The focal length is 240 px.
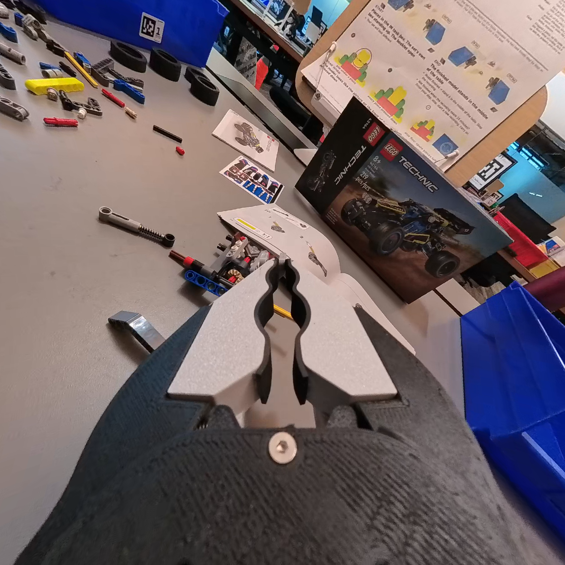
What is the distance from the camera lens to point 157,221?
0.200 meters

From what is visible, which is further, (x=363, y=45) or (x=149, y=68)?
(x=363, y=45)

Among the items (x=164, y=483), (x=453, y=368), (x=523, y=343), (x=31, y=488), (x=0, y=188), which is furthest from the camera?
(x=453, y=368)

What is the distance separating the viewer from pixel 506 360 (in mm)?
281

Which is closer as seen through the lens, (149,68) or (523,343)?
(523,343)

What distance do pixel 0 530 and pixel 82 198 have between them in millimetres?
181

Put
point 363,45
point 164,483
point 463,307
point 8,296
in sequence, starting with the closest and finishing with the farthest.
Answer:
point 164,483 < point 8,296 < point 363,45 < point 463,307

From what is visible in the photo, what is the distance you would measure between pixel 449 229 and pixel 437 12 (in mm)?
352

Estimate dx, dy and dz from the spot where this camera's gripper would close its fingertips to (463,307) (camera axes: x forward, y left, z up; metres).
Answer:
(0.346, -0.380, -0.067)

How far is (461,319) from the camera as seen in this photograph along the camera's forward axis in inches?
17.34

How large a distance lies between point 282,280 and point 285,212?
0.122 m

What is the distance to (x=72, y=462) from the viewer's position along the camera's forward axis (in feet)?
0.328

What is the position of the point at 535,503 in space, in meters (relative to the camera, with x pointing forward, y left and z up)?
(0.232, -0.247, -0.216)

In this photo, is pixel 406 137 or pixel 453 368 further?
pixel 406 137

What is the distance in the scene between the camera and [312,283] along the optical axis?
10.8 centimetres

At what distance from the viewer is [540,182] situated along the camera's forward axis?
4949 mm

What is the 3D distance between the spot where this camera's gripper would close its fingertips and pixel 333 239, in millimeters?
224

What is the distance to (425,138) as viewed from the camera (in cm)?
37.6

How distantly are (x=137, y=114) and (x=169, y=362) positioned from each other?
1.073 ft

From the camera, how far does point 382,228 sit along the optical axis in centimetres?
33.2

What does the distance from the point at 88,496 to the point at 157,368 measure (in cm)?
2.9

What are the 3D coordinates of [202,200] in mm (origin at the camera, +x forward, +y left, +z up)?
(247, 84, 86)

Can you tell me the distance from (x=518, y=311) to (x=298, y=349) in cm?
40.9

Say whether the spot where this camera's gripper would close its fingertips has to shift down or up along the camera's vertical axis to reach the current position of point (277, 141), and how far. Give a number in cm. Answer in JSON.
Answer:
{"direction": "up", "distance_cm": 25.8}

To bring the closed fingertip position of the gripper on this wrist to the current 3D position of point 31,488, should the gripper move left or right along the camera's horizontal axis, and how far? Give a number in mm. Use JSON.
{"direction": "left", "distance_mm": 96}

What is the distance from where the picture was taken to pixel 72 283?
0.139 m

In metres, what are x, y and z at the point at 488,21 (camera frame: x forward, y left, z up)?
(0.348, -0.302, 0.383)
